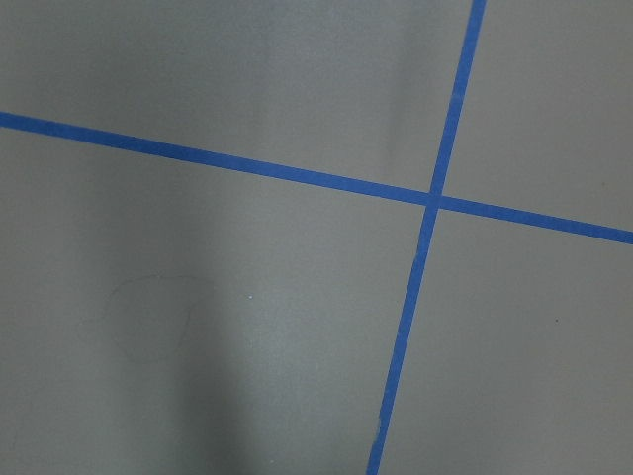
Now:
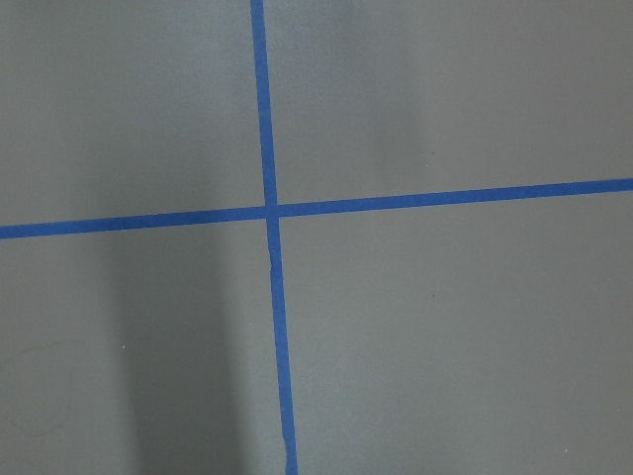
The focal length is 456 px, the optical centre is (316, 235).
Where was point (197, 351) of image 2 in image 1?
[321, 318]
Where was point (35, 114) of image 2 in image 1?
[219, 26]
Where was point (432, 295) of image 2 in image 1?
[554, 319]
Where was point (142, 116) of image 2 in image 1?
[333, 63]
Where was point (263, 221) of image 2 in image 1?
[422, 207]
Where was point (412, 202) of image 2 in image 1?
[567, 227]
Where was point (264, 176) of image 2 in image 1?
[437, 162]
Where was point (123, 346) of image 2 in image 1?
[250, 296]
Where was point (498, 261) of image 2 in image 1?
[623, 303]
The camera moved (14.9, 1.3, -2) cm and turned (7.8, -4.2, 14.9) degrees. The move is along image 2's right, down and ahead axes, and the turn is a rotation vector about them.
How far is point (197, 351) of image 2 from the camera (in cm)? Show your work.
Same point in image 1: (321, 318)
Lens distortion: small
Without the rotation = (321, 318) rotated by (-7.8, 4.2, -14.9) degrees = (385, 375)
Disparity in x = 385 − 197 = 188 px
Pixels from centre = 385 − 316 = 69 px
Depth = (focal length × move right − pixels from centre × move ahead) / disparity = (456 × 14.9 − 69 × (-2)) / 188 = (6794.4 − (-138)) / 188 = 6932.4 / 188 = 36.9 cm
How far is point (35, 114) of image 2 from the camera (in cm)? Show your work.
Same point in image 1: (219, 26)
Lens distortion: small
Without the rotation = (219, 26) rotated by (-7.8, 4.2, -14.9) degrees = (217, 124)
Disparity in x = 217 − 35 = 182 px
Pixels from centre = 217 − 316 = -99 px
Depth = (focal length × move right − pixels from centre × move ahead) / disparity = (456 × 14.9 − (-99) × (-2)) / 182 = (6794.4 − 198) / 182 = 6596.4 / 182 = 36.2 cm
